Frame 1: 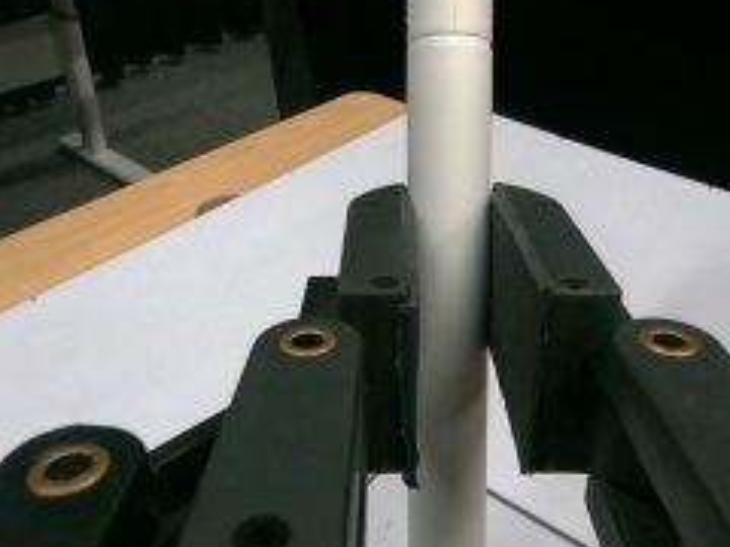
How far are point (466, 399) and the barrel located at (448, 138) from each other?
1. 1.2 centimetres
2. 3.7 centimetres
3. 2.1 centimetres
2
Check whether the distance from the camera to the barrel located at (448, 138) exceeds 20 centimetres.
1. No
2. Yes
1
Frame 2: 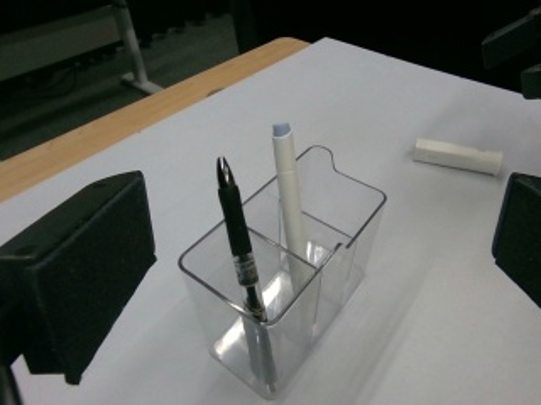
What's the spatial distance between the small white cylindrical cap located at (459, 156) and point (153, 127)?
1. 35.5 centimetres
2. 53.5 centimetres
1
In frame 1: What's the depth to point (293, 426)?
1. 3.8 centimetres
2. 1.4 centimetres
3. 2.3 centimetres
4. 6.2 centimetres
4
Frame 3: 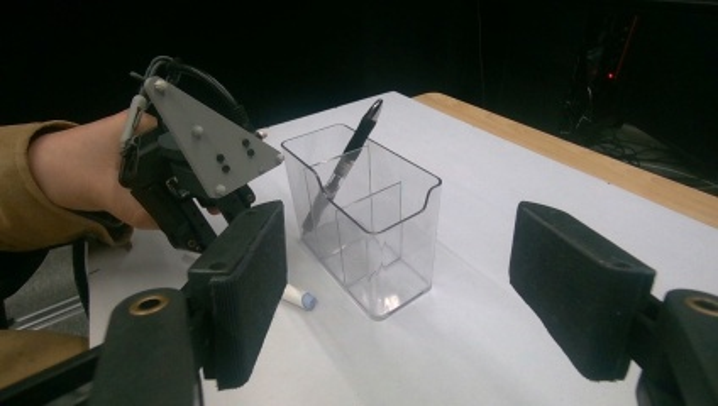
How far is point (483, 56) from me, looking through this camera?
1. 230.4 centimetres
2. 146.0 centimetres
2
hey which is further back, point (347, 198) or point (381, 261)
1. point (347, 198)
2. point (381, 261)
1
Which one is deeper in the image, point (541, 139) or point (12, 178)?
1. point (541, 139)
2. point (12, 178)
1
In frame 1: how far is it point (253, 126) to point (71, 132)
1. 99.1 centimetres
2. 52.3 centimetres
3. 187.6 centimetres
2
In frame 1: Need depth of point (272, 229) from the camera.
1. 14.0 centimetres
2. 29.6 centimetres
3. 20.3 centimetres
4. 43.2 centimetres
4
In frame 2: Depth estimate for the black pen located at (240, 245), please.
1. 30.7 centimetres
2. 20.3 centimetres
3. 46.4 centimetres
2
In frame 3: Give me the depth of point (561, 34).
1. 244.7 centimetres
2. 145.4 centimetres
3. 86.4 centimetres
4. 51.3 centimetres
2
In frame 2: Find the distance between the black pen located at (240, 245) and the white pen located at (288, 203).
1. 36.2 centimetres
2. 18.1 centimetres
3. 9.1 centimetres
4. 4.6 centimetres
4
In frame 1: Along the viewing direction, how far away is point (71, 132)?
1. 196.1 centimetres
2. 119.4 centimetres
1
